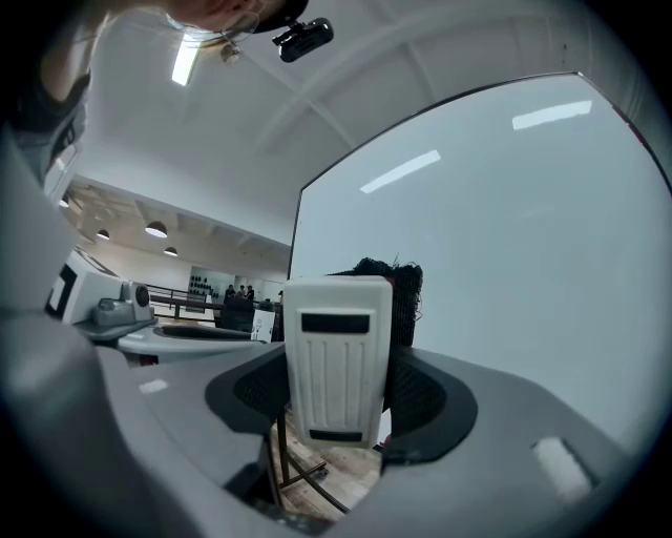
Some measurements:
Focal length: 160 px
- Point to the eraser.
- (336, 355)
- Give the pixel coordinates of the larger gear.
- Can't see any larger gear
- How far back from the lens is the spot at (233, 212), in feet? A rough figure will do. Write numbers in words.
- Ten feet
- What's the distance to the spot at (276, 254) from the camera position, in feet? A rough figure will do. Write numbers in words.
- Eighteen feet
